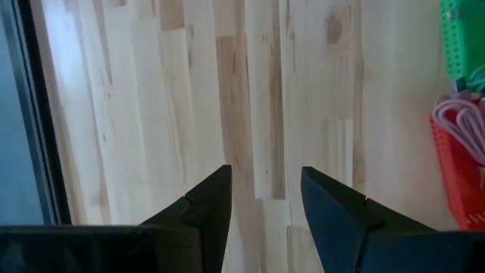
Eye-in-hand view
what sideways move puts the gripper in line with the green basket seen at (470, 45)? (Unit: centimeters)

right by 19.4 centimeters

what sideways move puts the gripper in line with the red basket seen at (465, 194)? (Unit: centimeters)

right by 22.1 centimeters

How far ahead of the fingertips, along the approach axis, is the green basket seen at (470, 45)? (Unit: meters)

approx. 0.139 meters

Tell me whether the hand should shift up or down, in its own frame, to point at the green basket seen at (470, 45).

up

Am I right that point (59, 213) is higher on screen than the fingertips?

no

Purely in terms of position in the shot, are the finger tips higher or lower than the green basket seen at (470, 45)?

lower

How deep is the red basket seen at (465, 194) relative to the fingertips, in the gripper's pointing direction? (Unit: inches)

approx. 4.9 inches

